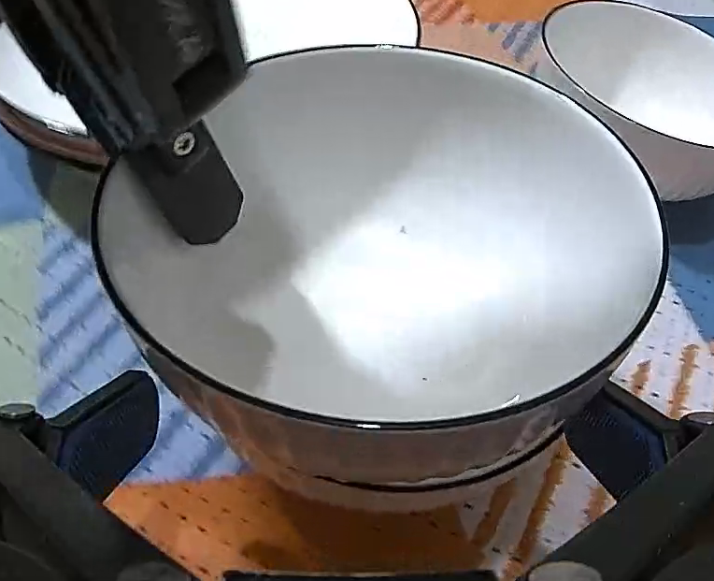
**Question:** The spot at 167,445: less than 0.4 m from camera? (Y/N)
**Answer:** Y.

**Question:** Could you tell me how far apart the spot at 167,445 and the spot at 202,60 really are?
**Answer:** 140 mm.

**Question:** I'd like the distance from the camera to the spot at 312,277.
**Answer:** 175 mm.

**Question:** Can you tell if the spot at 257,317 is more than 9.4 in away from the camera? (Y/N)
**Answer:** N.

